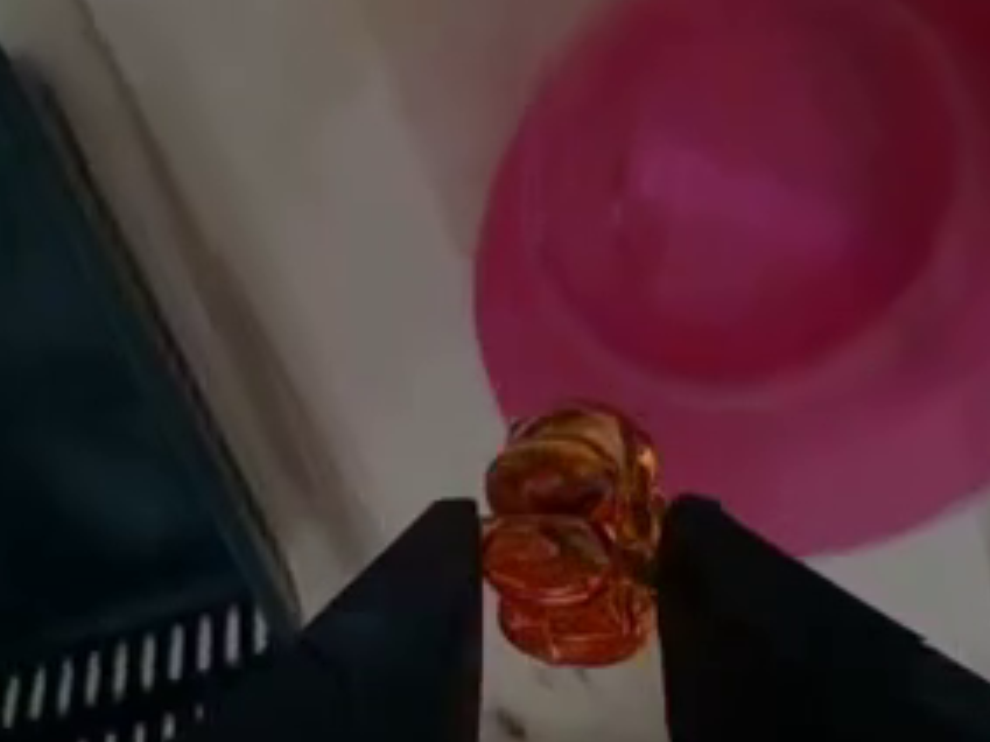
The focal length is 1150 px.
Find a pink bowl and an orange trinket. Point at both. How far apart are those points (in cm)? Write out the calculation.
Pink bowl: at (827, 236), depth ≈ 23.0 cm
Orange trinket: at (568, 533), depth ≈ 9.9 cm
Difference across the image ≈ 7.7 cm
Depth difference = 23.0 − 9.9 = 13.1 cm
Straight-line distance = √(difference across the image² + depth difference²) = √(7.7² + 13.1²) = 15.2 cm
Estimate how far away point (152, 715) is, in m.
0.240
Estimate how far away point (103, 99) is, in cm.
21.3
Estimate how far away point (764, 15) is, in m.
0.211
